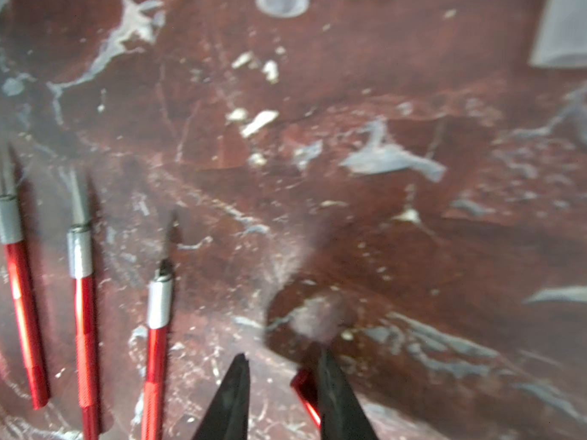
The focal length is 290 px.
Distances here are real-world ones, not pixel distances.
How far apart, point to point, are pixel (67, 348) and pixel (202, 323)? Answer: Roughly 3.7 in.
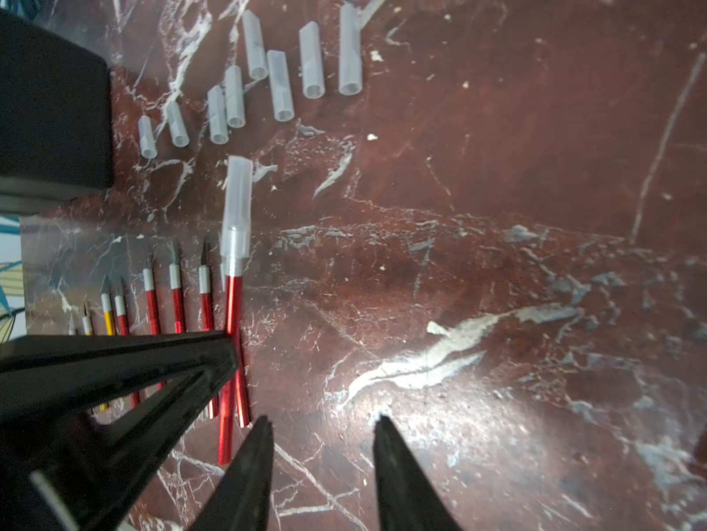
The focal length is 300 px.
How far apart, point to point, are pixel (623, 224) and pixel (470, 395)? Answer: Roughly 3.5 in.
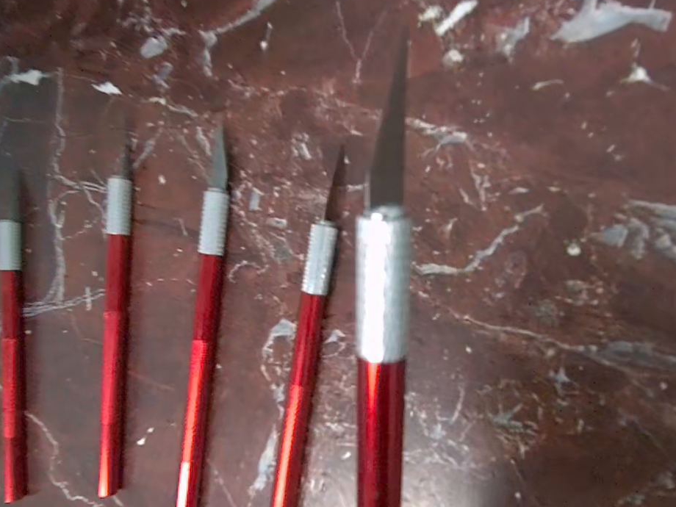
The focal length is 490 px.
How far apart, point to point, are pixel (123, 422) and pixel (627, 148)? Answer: Roughly 7.6 in.
